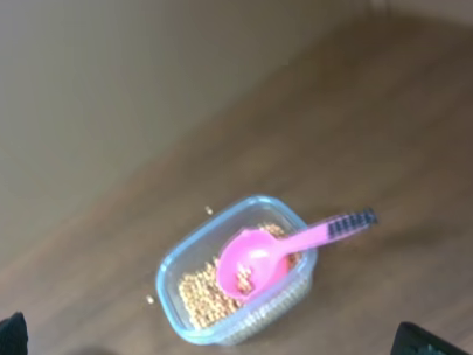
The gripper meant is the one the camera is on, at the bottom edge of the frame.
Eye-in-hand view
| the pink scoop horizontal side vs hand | Right |
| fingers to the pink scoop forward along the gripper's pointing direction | 10.7 inches |
